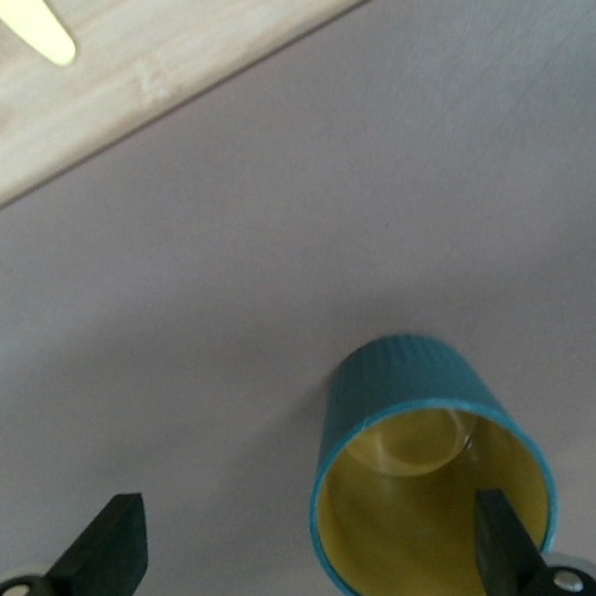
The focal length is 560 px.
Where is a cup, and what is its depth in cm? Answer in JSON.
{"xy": [420, 436], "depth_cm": 26.7}
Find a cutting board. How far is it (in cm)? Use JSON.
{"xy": [162, 20], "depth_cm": 22.7}
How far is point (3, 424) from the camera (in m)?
0.272
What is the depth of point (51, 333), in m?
0.264
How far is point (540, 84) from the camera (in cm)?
24.9
